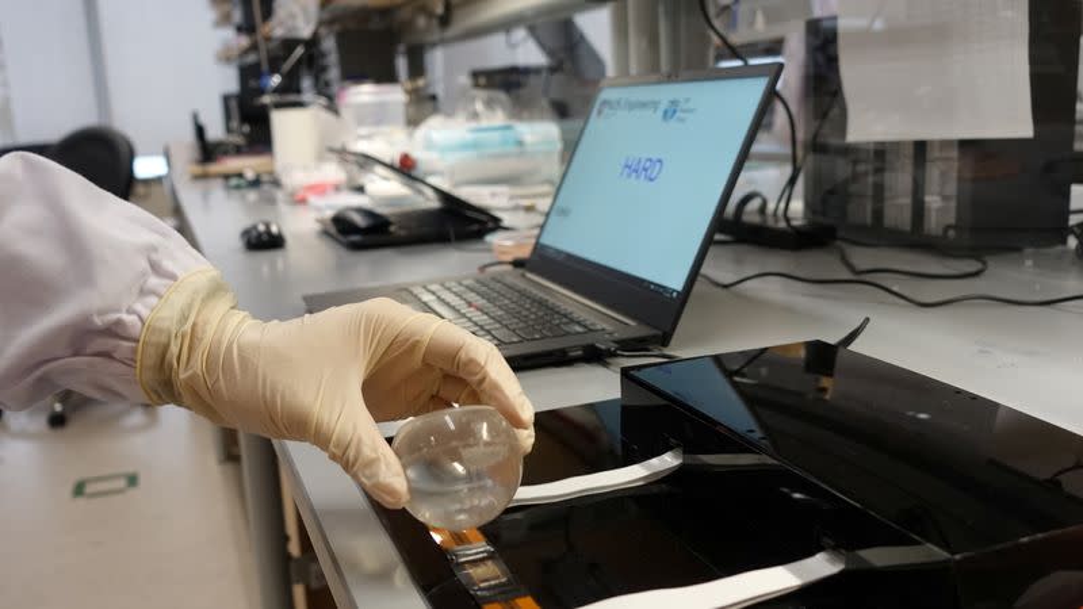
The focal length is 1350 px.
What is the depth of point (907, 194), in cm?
116.0
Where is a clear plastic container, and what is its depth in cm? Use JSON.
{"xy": [459, 466], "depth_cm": 66.0}
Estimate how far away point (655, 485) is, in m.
0.71
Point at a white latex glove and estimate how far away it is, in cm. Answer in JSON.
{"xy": [321, 372], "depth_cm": 71.7}
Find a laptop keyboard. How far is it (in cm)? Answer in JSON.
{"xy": [502, 310], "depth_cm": 96.0}
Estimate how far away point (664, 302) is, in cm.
89.0
